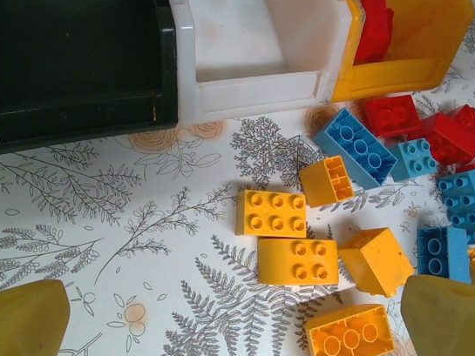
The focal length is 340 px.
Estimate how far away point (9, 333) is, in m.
0.07
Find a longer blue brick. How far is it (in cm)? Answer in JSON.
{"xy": [473, 211], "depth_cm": 28.8}
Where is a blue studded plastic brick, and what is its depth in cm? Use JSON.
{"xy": [369, 161], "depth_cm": 27.1}
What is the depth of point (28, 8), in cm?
24.4
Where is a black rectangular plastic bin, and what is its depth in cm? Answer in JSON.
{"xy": [63, 43], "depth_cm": 24.4}
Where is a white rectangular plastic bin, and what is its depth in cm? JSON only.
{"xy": [258, 54], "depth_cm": 29.0}
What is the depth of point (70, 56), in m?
0.24
